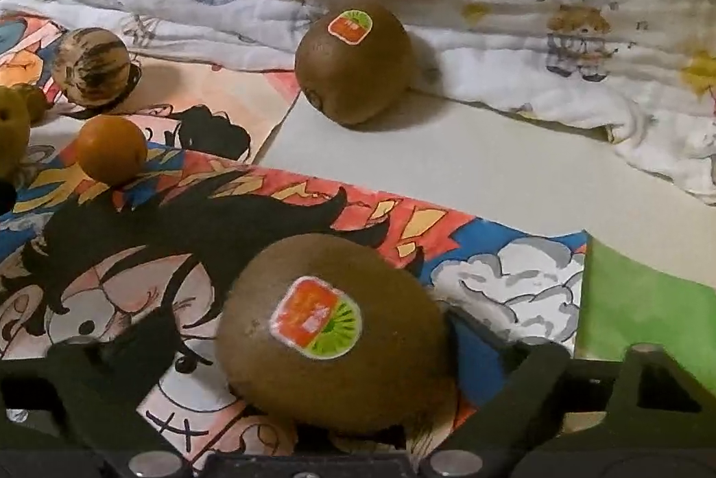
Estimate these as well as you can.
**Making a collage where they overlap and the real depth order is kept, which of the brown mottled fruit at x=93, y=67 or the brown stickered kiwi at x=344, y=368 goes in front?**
The brown stickered kiwi

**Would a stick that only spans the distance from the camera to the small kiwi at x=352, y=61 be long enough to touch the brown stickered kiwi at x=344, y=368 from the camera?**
Yes

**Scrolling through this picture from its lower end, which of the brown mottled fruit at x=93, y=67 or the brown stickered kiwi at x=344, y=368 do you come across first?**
The brown stickered kiwi

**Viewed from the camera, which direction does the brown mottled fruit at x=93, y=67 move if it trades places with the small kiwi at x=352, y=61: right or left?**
Right

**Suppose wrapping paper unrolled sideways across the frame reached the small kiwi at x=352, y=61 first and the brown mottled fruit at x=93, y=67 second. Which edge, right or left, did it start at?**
Right

